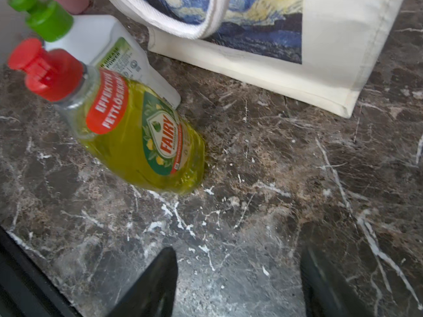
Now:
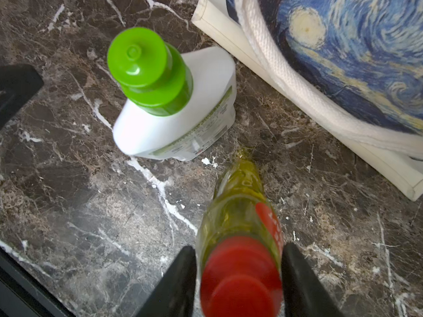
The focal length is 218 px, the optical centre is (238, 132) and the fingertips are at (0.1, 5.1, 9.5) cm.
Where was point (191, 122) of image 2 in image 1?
[85, 54]
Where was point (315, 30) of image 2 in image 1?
out of view
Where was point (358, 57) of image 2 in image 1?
out of view
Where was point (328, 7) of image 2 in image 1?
out of view
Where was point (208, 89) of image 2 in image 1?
[91, 30]
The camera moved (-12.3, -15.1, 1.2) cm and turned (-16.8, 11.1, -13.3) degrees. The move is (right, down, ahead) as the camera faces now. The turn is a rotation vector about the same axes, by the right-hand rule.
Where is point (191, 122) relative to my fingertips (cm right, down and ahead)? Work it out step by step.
Same point in image 1: (85, 54)
Lens distortion: small
Without the rotation = (85, 54) rotated by (16.8, -11.1, 13.3) degrees = (6, -114)
Disparity in y = -114 − 122 = -236 px
Pixels from centre = -114 − 132 = -246 px
Depth = (focal length × move down − pixels from centre × move ahead) ÷ disparity = (218 × (-15.1) − (-246) × 1.2) ÷ (-236) = (-3291.8 − (-295.2)) ÷ (-236) = -2996.6 ÷ (-236) = 12.7 cm
Right of the camera = (x − centre x) × depth ÷ focal length = (191 − 238) × 12.7 ÷ 218 = -2.7 cm
Down from the camera = (y − centre y) × depth ÷ focal length = (122 − 132) × 12.7 ÷ 218 = -0.6 cm
From the fingertips = (right, down, depth) − fingertips = (-2.7, -0.6, 12.7) − (0.1, 5.1, 9.5) = (-2.8, -5.7, 3.2) cm
Between the fingers? no
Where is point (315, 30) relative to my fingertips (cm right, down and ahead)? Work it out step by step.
Same point in image 1: out of view, so can't triangulate
Depth ≈ 15.5 cm
Right of the camera ≈ 5.5 cm
Down from the camera ≈ -6.7 cm
From the fingertips = (right, down, depth) − fingertips = (5.5, -6.7, 15.5) − (0.1, 5.1, 9.5) = (5.4, -11.8, 6.0) cm
Between the fingers? no
